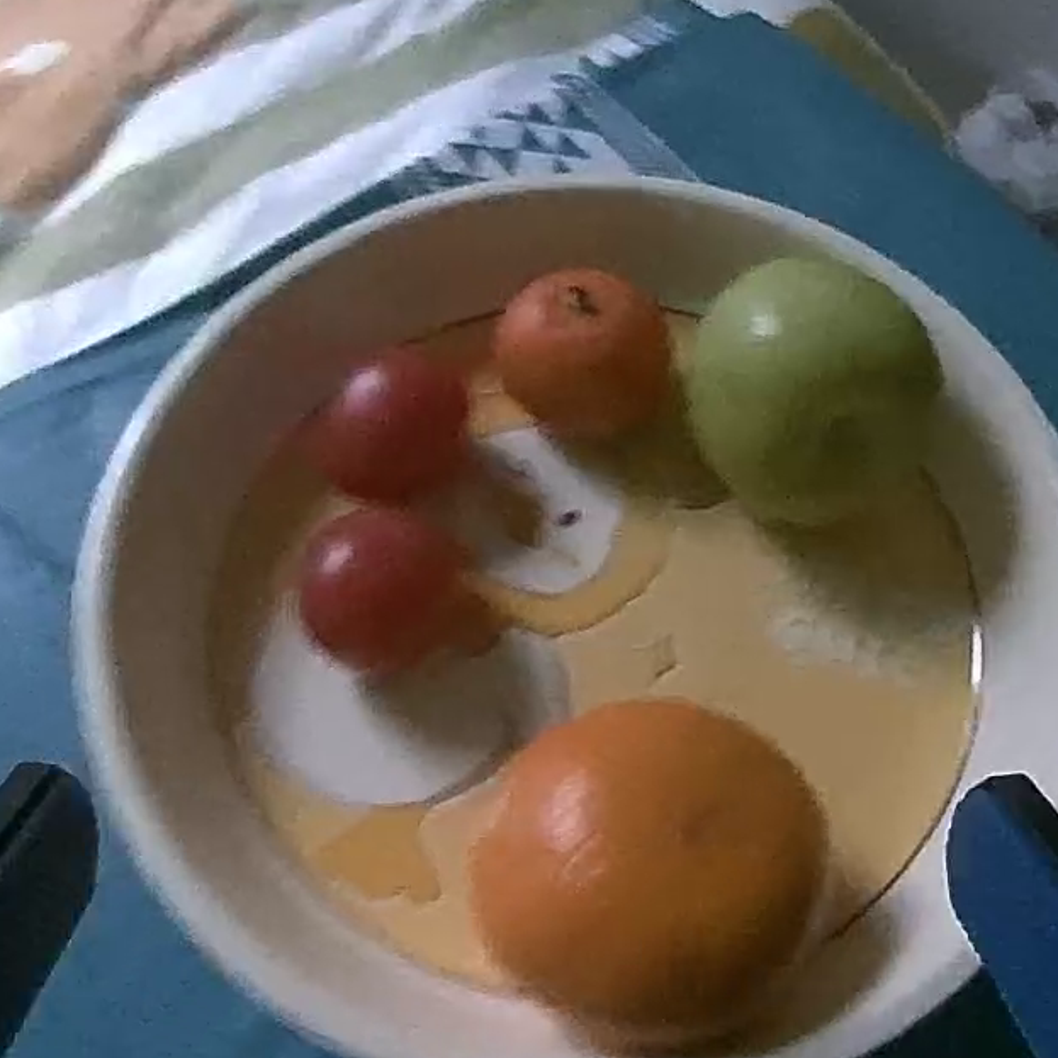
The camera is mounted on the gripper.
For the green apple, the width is 5.1 cm.
